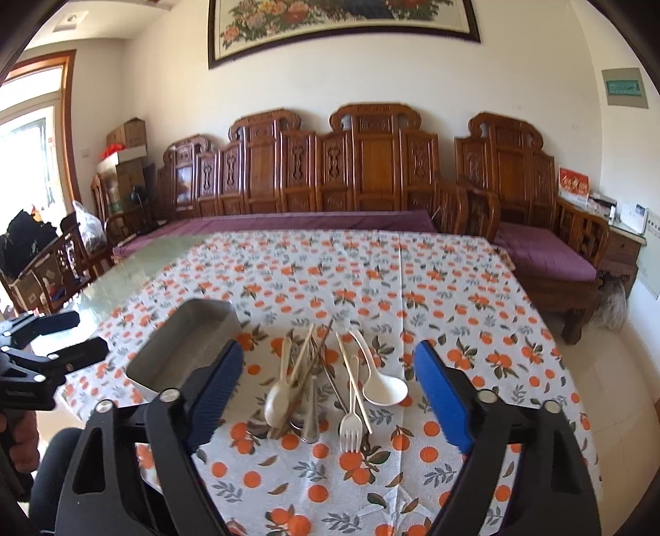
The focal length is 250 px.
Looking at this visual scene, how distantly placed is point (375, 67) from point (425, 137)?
521 millimetres

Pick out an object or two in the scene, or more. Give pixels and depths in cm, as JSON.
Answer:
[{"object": "cream fork", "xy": [351, 429], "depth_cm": 24.4}, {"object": "empty metal tin", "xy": [188, 344], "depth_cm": 39.4}]

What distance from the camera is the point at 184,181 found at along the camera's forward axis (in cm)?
164.0

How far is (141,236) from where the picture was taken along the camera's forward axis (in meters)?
1.44

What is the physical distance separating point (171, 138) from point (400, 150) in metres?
1.76

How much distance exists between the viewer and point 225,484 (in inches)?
7.63

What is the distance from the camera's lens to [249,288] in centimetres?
55.2

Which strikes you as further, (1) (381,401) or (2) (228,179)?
(2) (228,179)

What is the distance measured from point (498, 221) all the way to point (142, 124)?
2649 mm

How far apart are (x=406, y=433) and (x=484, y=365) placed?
164 mm

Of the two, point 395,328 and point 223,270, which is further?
point 223,270

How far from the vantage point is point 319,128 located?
52.97 inches

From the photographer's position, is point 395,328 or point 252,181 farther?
point 252,181

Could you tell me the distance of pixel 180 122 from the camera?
1473 millimetres

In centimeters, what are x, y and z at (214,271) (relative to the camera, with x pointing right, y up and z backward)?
(-30.9, 2.0, -64.2)

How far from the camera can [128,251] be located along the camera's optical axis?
4.138 ft

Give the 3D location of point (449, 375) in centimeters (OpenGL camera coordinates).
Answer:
(4.7, -3.7, -8.5)

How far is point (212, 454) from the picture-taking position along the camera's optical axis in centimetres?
22.7
